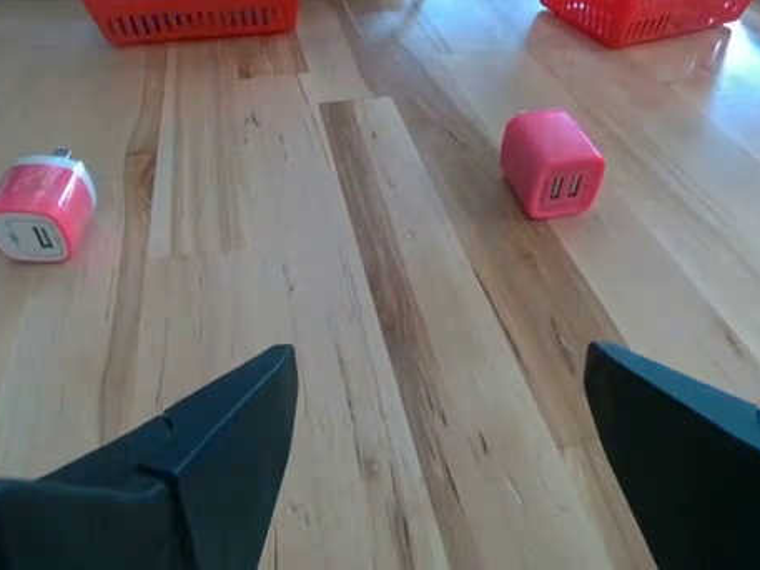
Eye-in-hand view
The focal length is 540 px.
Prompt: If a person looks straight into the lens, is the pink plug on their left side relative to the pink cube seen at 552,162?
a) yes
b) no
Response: b

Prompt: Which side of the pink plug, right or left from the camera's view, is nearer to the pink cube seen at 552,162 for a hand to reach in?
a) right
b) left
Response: a

